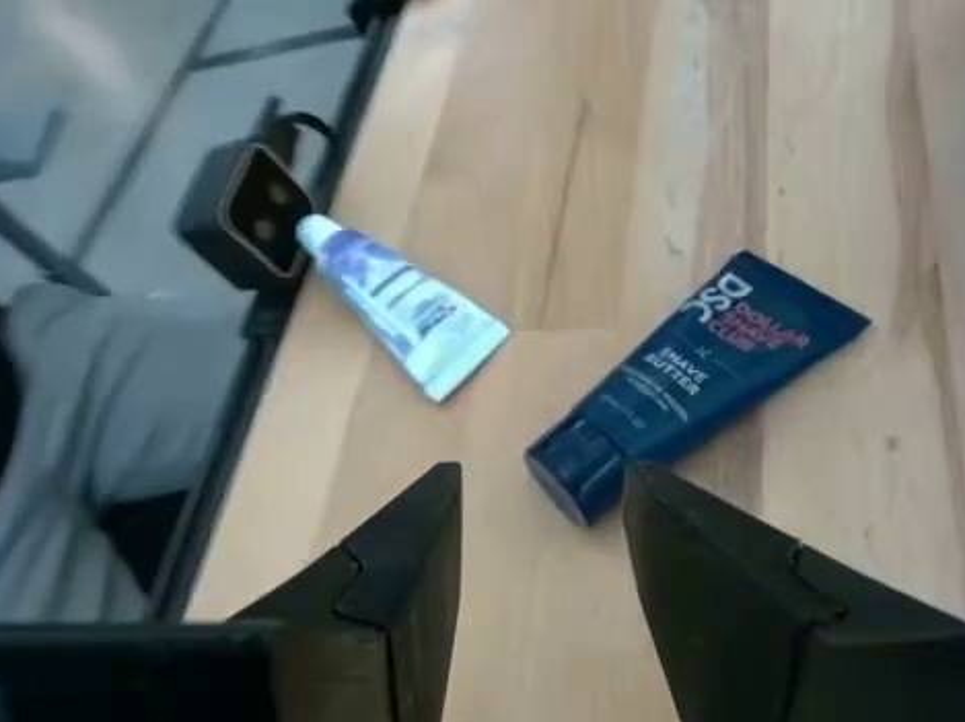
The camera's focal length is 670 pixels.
* **remaining stroke from the gripper tips to the dark blue shave-butter tube at (754, 330) (centimetres):** 9.1
* **fingertip advance needed to reach the white tube at (435, 328) (centimetres):** 13.3
* **the white tube at (435, 328) lateral side vs the fingertips:** left
